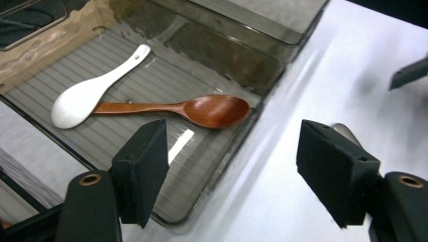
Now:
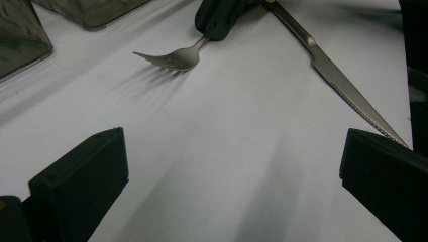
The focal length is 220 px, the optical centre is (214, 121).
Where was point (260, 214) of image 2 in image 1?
out of view
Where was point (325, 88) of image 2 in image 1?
out of view
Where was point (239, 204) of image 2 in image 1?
out of view
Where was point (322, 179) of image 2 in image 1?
out of view
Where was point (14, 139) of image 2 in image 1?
out of view
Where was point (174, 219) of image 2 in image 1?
out of view
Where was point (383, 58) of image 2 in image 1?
out of view
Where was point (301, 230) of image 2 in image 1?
out of view
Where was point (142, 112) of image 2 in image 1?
out of view
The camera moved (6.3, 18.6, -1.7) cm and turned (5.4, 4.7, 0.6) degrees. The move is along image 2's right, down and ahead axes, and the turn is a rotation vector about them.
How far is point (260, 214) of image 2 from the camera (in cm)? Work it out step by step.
Same point in image 1: out of view, so can't triangulate
Depth ≈ 11.7 cm
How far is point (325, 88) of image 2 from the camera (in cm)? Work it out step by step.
Same point in image 1: out of view, so can't triangulate
Depth ≈ 18.7 cm
